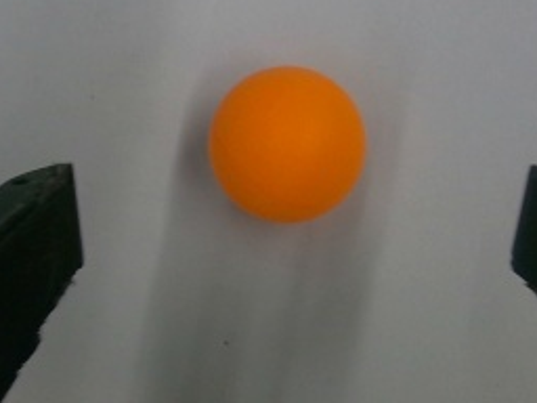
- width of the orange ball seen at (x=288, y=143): 4.0 centimetres
